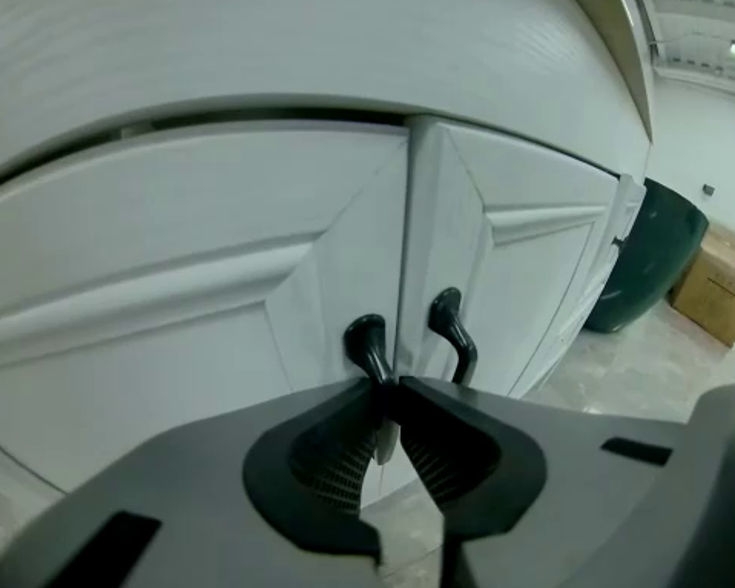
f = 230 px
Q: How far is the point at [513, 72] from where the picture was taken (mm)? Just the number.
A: 53
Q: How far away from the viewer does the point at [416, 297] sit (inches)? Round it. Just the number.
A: 4
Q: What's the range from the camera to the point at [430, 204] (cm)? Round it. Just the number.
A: 7
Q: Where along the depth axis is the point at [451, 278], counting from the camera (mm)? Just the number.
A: 103
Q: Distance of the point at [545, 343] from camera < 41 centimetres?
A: yes
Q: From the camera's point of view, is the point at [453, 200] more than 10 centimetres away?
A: no
